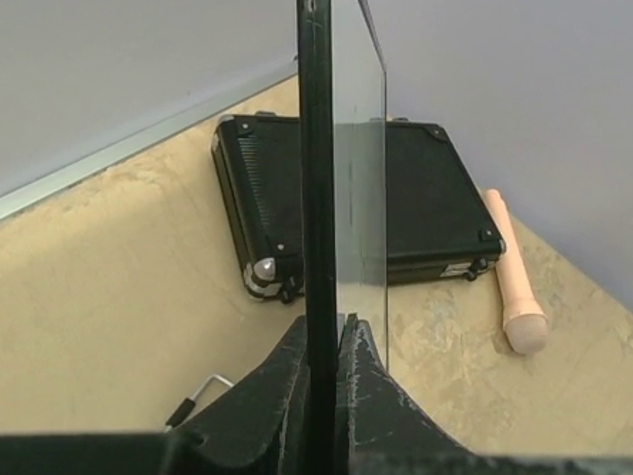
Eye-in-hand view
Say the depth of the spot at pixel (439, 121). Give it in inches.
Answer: 31.4 in.
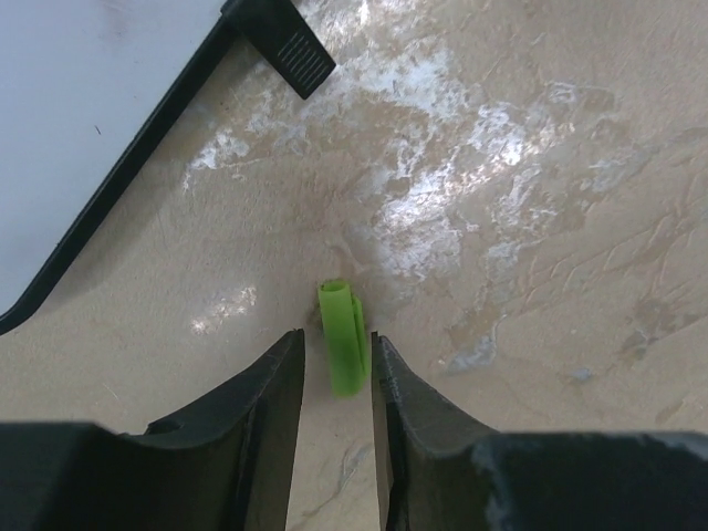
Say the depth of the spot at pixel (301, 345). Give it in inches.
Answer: 5.4 in.
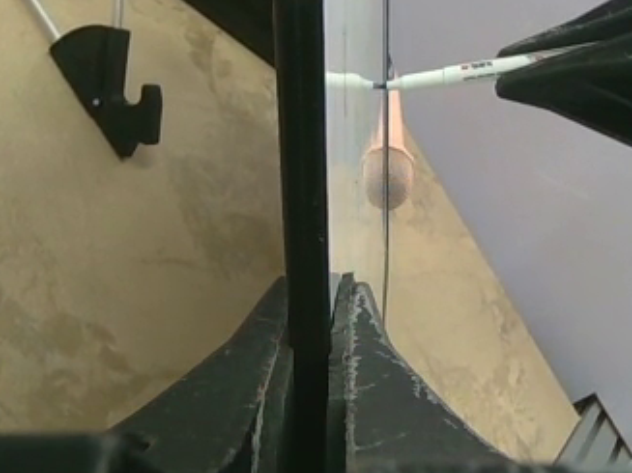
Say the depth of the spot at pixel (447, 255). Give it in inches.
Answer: 26.5 in.
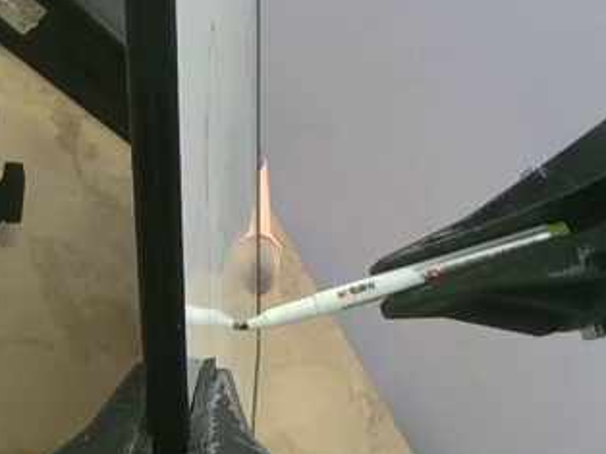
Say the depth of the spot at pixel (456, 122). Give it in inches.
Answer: 29.5 in.
